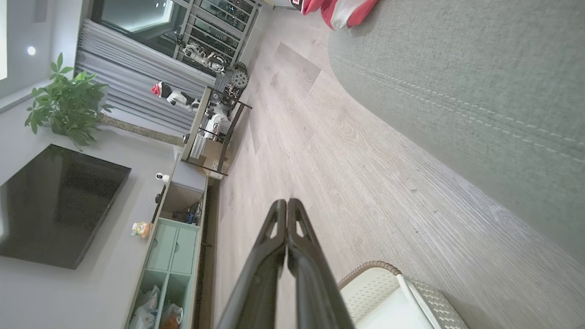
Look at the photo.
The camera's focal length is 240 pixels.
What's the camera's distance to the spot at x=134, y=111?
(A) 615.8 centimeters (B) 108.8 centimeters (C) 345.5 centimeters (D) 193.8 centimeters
C
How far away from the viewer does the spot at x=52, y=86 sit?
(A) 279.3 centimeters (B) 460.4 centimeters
A
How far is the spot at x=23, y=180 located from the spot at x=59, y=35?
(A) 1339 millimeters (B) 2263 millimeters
B
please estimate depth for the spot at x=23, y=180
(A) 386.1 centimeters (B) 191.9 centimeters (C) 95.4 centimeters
B
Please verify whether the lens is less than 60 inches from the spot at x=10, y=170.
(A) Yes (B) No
B
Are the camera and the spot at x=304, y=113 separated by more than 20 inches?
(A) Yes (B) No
A
